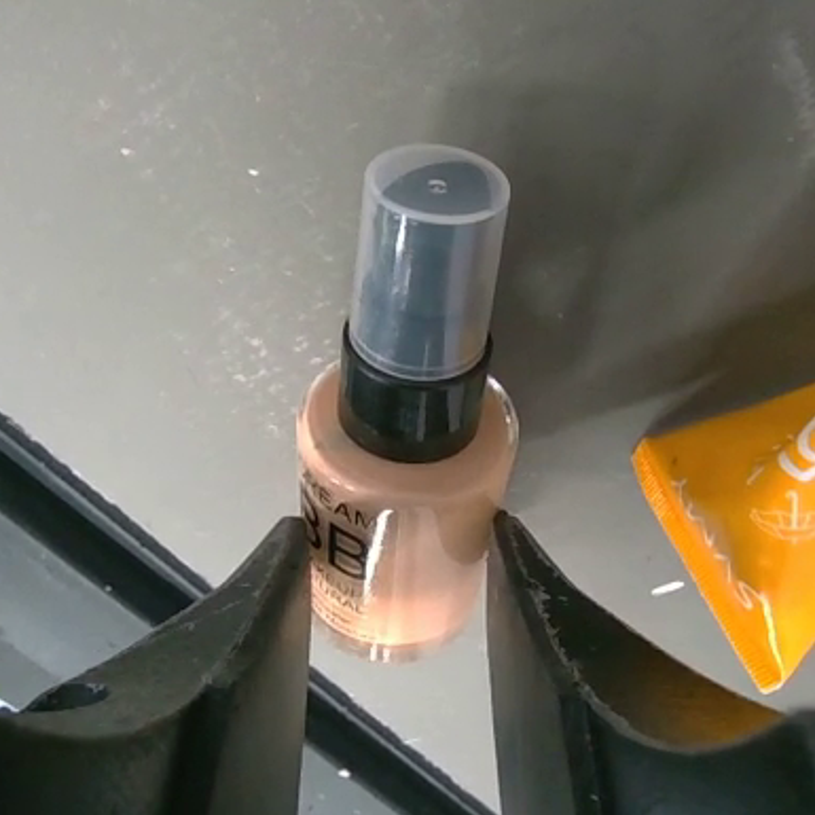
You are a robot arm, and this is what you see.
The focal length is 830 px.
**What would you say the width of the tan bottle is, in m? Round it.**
0.03

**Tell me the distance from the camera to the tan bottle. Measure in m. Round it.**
0.12

